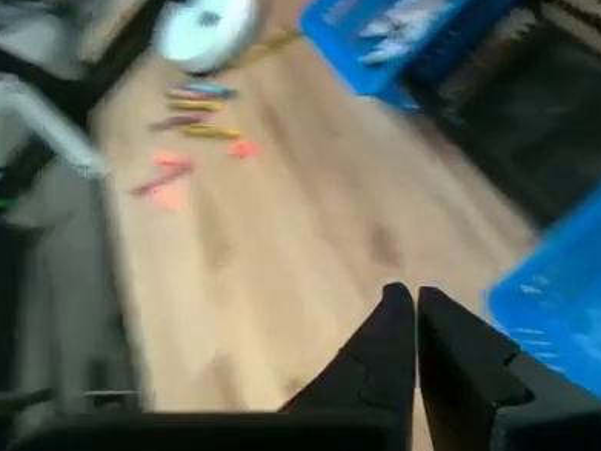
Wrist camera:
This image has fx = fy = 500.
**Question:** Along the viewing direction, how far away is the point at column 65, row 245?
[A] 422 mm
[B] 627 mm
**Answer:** B

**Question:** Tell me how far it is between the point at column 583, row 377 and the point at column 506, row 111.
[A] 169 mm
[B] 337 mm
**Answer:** A

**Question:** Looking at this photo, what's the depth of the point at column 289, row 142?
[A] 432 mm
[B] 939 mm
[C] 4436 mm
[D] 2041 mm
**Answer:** A

